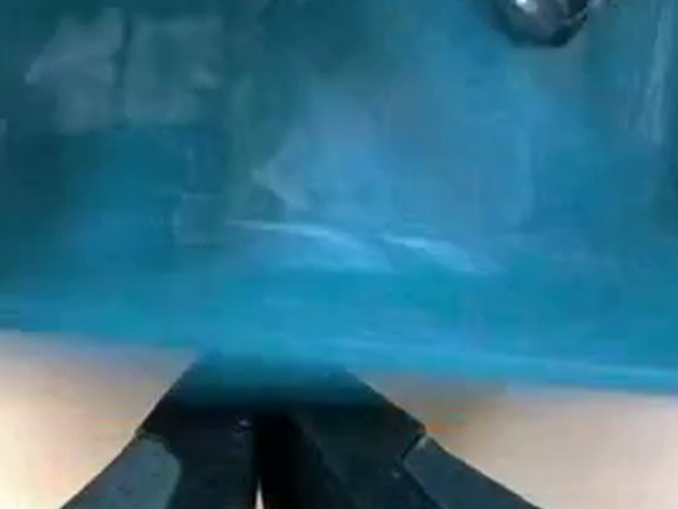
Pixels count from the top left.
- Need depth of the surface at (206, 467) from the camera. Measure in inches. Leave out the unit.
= 2.7
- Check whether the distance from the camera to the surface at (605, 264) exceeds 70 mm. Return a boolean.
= True
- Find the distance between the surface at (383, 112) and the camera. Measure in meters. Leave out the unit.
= 0.129
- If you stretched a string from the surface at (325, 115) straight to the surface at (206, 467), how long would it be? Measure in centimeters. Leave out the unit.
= 7.1
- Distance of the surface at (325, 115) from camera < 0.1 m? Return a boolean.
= False
